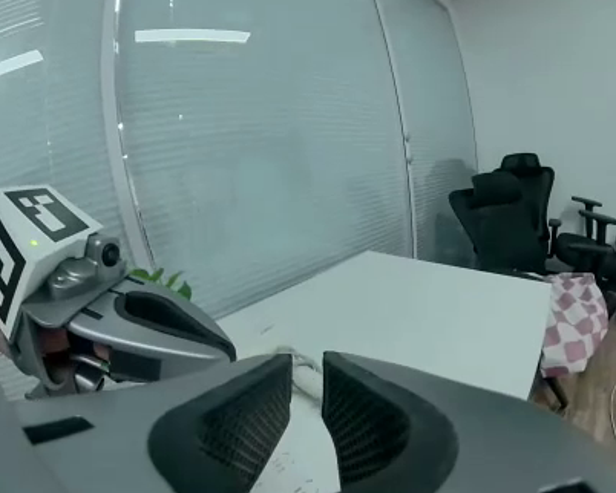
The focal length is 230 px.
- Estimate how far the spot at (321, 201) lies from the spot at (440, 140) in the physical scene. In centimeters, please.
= 99.7
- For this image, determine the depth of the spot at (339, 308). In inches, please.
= 21.5
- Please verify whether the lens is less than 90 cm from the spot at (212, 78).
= yes
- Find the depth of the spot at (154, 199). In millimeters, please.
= 514
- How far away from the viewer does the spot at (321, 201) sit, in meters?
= 0.792
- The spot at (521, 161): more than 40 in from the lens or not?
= yes
